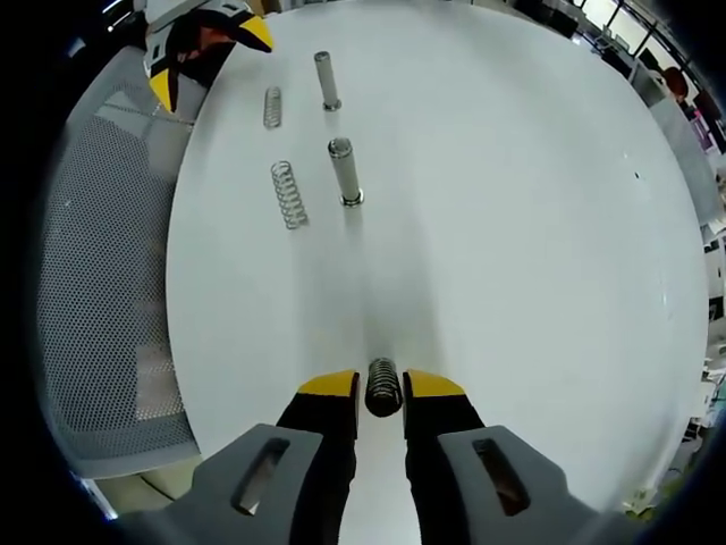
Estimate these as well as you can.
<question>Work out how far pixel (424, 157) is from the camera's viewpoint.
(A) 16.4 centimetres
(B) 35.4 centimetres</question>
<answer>A</answer>
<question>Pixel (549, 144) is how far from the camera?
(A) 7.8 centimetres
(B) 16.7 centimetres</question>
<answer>B</answer>
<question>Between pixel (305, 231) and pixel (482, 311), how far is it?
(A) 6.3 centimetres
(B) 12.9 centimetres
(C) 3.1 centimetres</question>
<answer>B</answer>
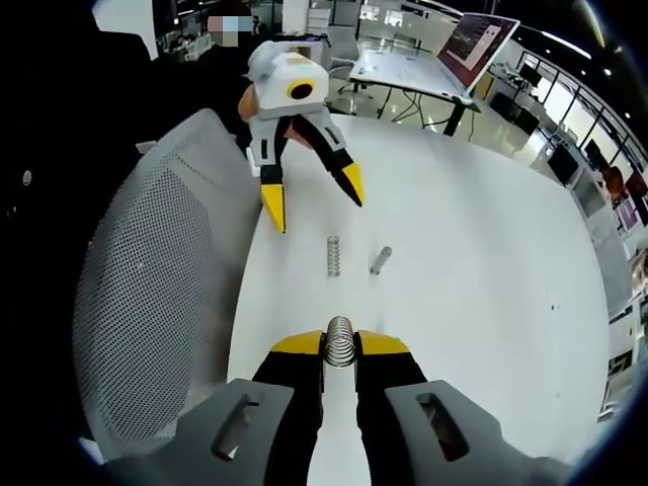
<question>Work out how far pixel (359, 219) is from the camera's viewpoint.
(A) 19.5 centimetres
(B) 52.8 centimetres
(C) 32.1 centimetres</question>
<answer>C</answer>
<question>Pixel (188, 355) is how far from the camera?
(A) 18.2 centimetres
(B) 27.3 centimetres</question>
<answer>A</answer>
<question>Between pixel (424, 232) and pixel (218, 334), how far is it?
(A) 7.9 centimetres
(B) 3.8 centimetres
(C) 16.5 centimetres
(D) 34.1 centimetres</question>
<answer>D</answer>
